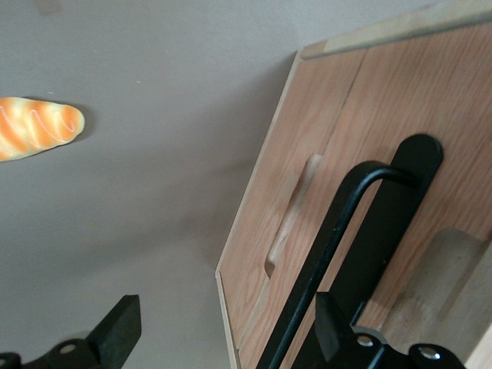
Q: Robot, is the bread roll @ x=34, y=127 under 700 mm from your finger tips? Answer yes or no.
A: Yes.
